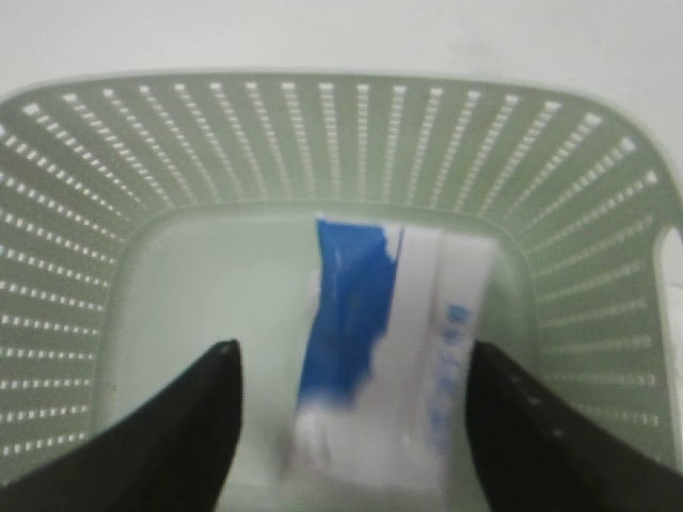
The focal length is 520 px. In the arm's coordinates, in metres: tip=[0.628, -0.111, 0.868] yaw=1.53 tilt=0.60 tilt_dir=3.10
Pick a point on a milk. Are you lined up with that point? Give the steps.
Milk: pixel (395, 341)
Spot straight below the gripper: (349, 378)
Offset right in the image: about 0.019 m
Offset up in the image: about 0.016 m
Image right, in the arm's axes = (cos(yaw), sin(yaw)) = (cos(1.53), sin(1.53)) = (0.041, 0.999)
Image up, in the arm's axes = (-sin(yaw), cos(yaw)) = (-0.999, 0.041)
Move = offset right * image right + offset up * image up = 0.019 * (0.041, 0.999) + 0.016 * (-0.999, 0.041) = (-0.015, 0.020) m
Goal = tip + move = (0.628, -0.111) + (-0.015, 0.020) = (0.613, -0.091) m
Distance to move = sqrt((-0.015)^2 + 0.020^2) = 0.025 m
Lined up (within 0.02 m)? 0.025 >= 0.02, so no
